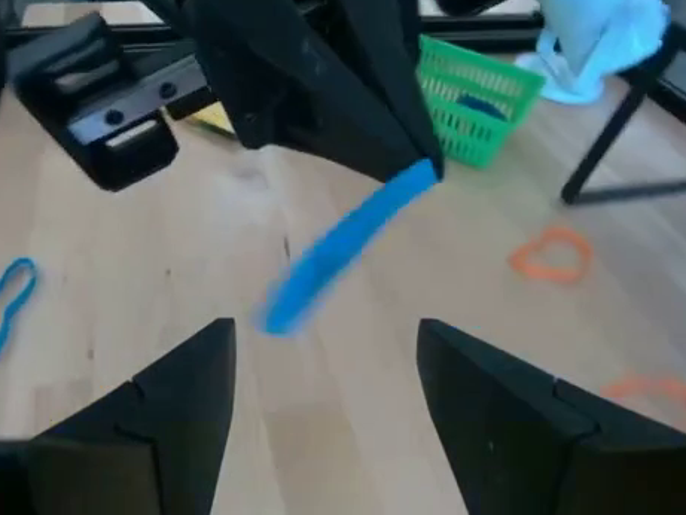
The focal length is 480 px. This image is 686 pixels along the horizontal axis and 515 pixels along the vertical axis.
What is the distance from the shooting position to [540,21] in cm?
67.1

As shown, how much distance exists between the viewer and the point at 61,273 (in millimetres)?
312

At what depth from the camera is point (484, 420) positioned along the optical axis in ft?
0.27

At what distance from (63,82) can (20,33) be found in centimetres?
45.9

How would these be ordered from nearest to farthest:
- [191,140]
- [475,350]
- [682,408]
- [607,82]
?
[475,350], [682,408], [191,140], [607,82]

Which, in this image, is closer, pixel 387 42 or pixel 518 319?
pixel 387 42

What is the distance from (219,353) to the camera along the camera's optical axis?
0.09 m

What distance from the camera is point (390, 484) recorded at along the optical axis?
0.26m

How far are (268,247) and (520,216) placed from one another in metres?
0.22

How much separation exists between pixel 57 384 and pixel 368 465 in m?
0.18

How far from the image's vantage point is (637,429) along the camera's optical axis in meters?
0.07

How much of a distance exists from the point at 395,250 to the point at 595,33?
34.2 cm

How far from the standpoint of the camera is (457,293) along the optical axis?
35.5cm

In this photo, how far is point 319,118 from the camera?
0.455 feet

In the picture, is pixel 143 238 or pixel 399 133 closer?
pixel 399 133

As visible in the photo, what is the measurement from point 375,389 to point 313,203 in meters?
0.17

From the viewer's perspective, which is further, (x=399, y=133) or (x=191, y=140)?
(x=191, y=140)

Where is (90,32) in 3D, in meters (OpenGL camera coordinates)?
(-0.076, 0.068, -0.136)

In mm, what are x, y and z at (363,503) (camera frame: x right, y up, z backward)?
(10, -125, -248)

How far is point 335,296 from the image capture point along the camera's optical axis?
1.101 ft

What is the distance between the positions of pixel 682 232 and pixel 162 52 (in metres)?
0.45

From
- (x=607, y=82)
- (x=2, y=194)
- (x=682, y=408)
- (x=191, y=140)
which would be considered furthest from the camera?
(x=607, y=82)

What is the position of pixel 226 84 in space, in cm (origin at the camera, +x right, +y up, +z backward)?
(-3.6, 5.4, -14.8)
